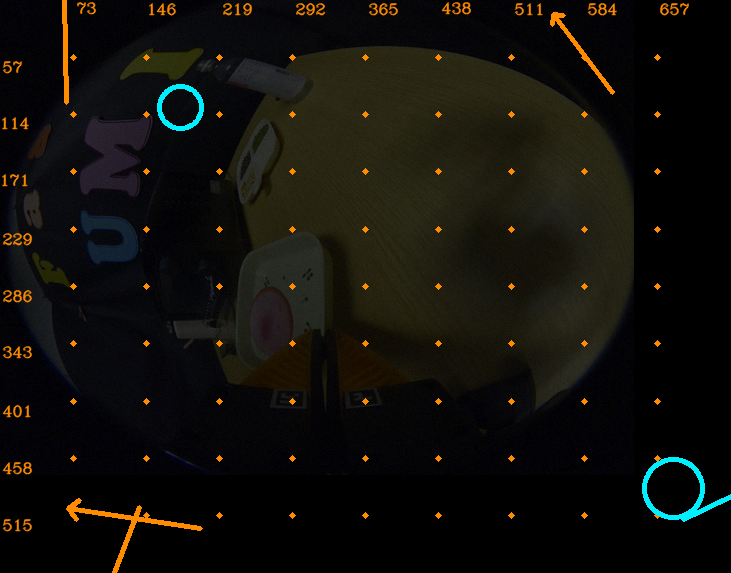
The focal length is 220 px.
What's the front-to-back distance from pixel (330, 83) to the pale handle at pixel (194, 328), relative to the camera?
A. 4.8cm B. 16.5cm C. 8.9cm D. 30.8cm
D
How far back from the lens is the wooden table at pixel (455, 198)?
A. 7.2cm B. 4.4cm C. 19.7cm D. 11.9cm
D
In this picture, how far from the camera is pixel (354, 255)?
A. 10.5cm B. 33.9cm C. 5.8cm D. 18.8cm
D
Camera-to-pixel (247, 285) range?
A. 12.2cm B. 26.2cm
B
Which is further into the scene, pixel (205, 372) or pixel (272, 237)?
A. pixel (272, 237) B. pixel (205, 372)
B
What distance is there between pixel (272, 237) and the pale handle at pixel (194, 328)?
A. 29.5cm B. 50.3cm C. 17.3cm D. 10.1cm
B
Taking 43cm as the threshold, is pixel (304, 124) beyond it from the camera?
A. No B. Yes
A
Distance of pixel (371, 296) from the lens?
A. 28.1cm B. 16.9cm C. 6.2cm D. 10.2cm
B
